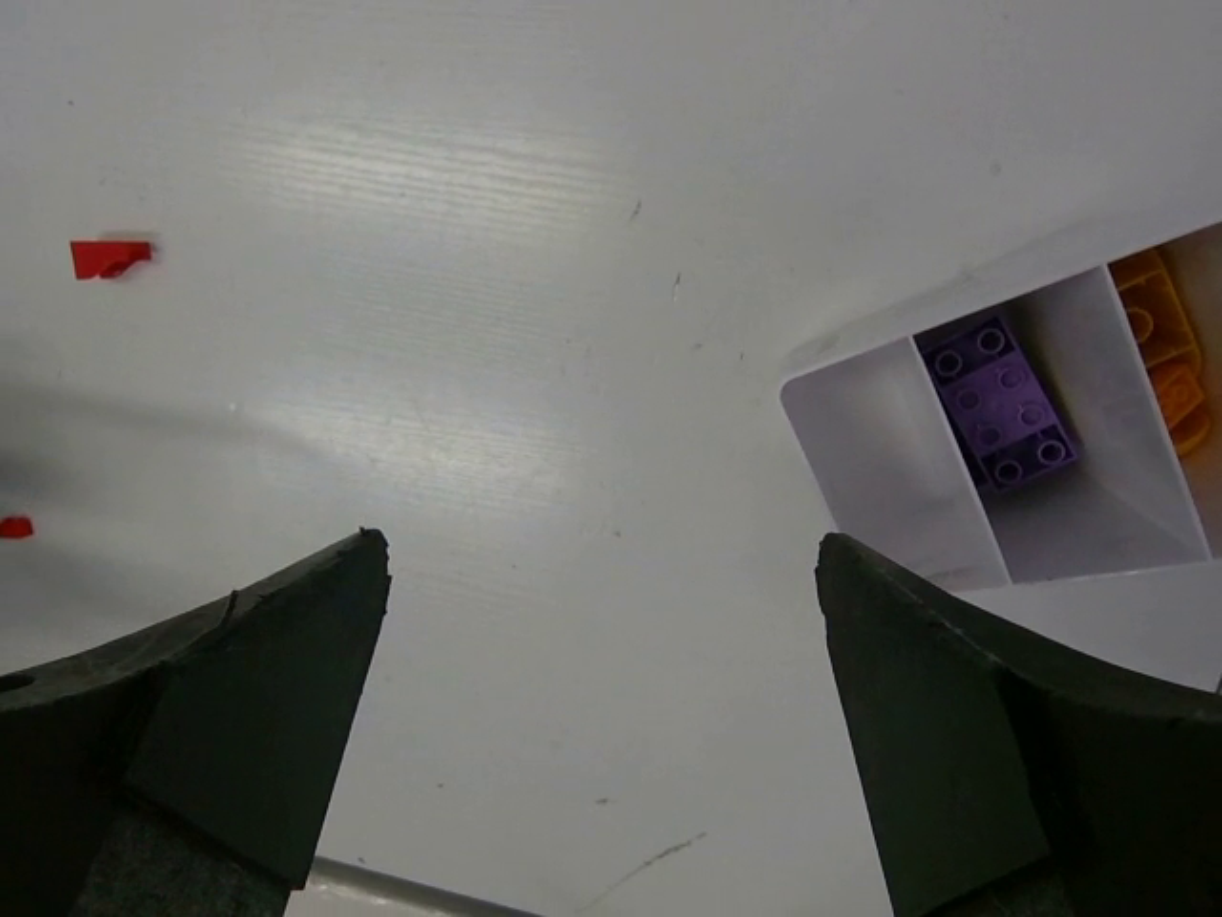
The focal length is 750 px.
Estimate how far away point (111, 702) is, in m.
0.071
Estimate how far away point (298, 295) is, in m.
0.369
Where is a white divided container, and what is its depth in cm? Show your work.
Position in the image: (1127, 507)
Opposite edges: (823, 491), (1156, 405)
Size in pixels = sqrt((1156 - 823)**2 + (491 - 405)**2) = 344 px
Actual size ~ 11.1 cm
Distance = focal length * actual size / size in pixels = 750 * 11.1 / 344 = 24.2 cm
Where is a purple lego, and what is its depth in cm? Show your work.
Position in the image: (1012, 438)
Opposite edges: (964, 330), (1030, 478)
Size in pixels = sqrt((1030 - 964)**2 + (478 - 330)**2) = 162 px
Actual size ~ 6.3 cm
Distance = focal length * actual size / size in pixels = 750 * 6.3 / 162 = 29.2 cm
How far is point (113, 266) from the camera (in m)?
0.378
